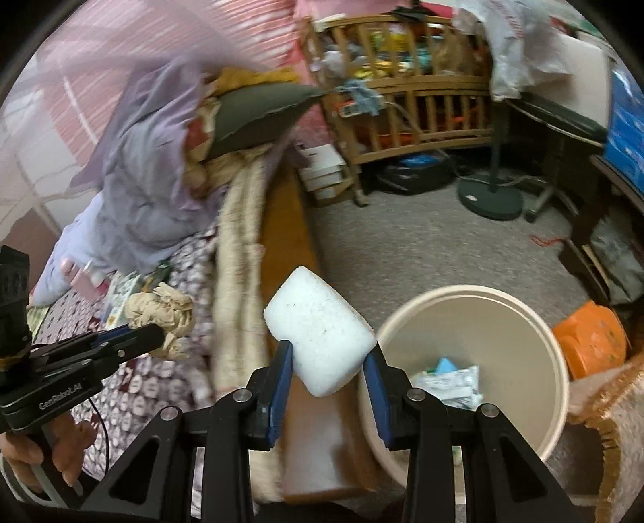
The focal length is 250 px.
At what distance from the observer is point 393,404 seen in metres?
0.074

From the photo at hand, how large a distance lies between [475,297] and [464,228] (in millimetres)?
688

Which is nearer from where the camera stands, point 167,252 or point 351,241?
point 167,252

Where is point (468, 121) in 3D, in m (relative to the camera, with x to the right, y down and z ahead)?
(0.640, -0.730, 0.783)

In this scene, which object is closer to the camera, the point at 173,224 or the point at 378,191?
the point at 173,224

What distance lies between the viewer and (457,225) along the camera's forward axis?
2.803 feet

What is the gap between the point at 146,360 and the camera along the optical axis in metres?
0.265

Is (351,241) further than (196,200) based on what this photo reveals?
Yes

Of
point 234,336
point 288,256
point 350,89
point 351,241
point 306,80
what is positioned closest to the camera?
point 234,336

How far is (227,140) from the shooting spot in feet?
1.083

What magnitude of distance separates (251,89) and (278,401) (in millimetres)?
450

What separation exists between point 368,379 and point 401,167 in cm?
105.6

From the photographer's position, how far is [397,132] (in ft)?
2.746

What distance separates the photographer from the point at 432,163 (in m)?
0.915

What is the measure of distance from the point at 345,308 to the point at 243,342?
132mm

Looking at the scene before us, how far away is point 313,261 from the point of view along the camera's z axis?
0.287m

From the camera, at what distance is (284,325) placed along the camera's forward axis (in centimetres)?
12.1

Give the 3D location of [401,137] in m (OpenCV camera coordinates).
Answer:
(0.321, -0.613, 0.863)

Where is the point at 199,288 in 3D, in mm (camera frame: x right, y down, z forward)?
(-151, 3, 276)

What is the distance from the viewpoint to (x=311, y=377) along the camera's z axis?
0.110m

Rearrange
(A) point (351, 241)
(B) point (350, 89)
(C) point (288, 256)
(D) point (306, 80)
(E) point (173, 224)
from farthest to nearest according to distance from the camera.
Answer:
(D) point (306, 80)
(A) point (351, 241)
(B) point (350, 89)
(E) point (173, 224)
(C) point (288, 256)

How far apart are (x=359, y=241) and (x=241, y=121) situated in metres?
0.684

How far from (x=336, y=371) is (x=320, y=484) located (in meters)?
0.114
